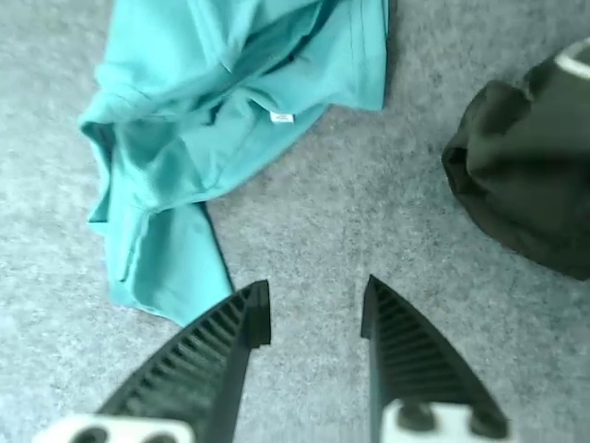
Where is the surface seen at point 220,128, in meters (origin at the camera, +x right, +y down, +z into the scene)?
(-0.038, -0.051, 0.236)

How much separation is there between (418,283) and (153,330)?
0.175 meters

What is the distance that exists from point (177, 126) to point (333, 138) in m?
0.089

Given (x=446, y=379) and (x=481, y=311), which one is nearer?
(x=446, y=379)

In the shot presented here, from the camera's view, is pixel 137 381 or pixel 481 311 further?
pixel 481 311

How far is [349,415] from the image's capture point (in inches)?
9.57

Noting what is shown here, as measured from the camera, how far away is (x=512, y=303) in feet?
0.706

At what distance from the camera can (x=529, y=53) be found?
0.201 meters

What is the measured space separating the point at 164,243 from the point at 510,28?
0.217 m

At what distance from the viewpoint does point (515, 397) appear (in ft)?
0.711

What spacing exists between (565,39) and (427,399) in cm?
19.8

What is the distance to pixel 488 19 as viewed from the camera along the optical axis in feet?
0.662

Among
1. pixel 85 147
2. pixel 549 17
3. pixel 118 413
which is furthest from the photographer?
pixel 85 147

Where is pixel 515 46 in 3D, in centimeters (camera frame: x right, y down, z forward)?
(10.9, -8.2, 20.1)

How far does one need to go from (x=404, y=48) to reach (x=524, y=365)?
0.565 ft

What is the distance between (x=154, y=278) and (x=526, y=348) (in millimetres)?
211

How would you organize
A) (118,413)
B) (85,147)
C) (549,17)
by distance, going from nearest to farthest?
(118,413) < (549,17) < (85,147)

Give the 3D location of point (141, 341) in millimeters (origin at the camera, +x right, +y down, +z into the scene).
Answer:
(-99, 83, 285)

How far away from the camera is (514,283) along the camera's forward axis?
0.704 feet

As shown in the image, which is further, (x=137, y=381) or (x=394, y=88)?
(x=394, y=88)

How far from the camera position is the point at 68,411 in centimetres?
29.8

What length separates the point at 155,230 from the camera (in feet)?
0.816

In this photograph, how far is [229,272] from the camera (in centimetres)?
25.1
